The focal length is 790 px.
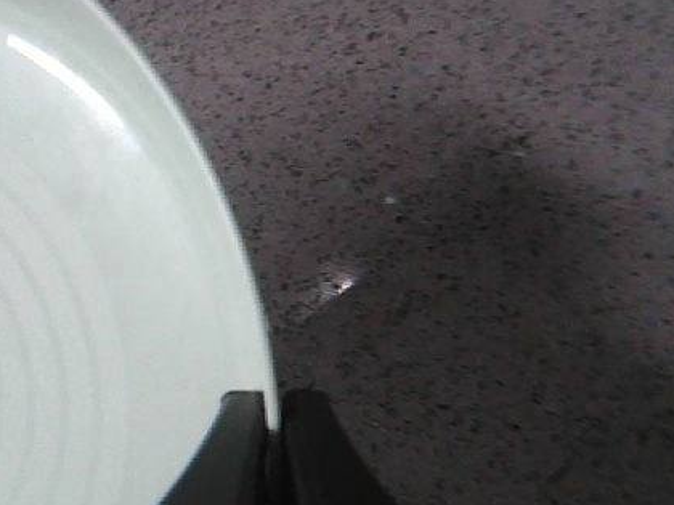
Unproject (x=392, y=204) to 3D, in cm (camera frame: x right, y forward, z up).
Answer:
(1.9, 27.6, 1.7)

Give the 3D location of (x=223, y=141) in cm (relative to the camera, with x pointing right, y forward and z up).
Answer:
(-4.5, 31.2, 4.4)

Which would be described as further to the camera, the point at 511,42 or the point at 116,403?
the point at 511,42

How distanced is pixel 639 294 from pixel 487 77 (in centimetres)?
8.6

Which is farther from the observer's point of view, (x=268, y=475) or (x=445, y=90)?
(x=445, y=90)

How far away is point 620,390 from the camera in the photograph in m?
0.234

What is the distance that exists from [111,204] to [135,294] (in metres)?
0.017

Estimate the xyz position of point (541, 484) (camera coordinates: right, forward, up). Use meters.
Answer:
(0.059, 0.238, -0.068)

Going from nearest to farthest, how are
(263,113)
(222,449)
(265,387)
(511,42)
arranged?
(222,449) < (265,387) < (511,42) < (263,113)

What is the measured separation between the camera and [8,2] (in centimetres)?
14.4

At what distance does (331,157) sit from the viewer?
29.0 centimetres

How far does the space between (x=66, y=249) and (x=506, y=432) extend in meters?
0.155

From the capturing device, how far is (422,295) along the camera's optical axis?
26.4 centimetres

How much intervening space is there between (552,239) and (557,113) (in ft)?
0.136

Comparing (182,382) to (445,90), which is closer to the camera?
(182,382)

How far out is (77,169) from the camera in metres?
0.141

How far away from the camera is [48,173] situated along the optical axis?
0.142 m

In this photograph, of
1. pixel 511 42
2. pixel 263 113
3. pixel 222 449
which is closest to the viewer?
pixel 222 449

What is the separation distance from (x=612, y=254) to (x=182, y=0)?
20.5 centimetres

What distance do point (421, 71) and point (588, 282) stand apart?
3.68 inches

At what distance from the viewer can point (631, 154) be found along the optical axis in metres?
0.247

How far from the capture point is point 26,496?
0.143m

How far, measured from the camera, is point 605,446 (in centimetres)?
23.3
